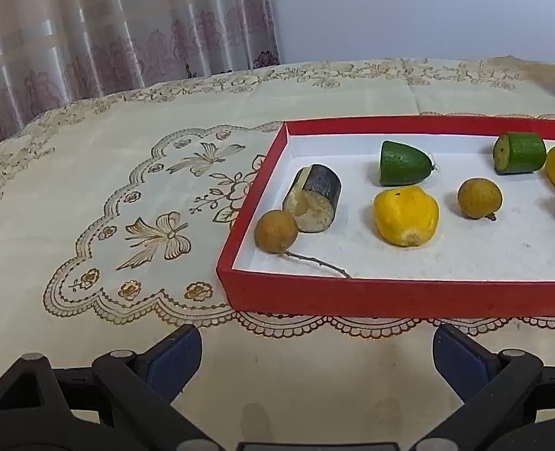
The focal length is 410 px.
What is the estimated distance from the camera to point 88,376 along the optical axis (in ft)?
0.282

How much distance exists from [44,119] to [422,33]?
3.366 feet

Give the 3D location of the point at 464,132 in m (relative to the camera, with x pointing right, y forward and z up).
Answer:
(0.159, 0.319, 0.081)

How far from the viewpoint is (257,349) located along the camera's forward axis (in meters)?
0.209

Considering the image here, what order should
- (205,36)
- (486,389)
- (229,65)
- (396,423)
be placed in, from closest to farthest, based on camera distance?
(486,389) → (396,423) → (205,36) → (229,65)

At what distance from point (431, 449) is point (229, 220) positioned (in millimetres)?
260

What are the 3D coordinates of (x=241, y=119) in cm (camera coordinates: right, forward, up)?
(-4.3, 46.2, 12.2)

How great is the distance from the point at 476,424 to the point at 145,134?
0.489 m

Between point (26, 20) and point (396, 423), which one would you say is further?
point (26, 20)

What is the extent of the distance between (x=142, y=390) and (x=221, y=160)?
328mm

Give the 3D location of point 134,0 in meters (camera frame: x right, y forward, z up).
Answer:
(-0.375, 0.882, 0.568)

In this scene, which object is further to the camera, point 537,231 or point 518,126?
point 518,126

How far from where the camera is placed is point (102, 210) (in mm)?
353

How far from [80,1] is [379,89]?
80.0 cm

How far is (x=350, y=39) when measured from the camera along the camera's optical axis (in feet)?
3.892

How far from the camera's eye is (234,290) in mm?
221

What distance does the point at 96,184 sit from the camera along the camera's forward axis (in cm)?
39.9

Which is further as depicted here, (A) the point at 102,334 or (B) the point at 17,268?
(B) the point at 17,268

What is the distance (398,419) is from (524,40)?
1.195m

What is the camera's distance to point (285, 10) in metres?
1.227

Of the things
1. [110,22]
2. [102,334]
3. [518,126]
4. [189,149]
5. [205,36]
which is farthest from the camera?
[205,36]

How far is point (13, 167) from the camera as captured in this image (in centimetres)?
50.4

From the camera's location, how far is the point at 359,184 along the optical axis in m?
0.313
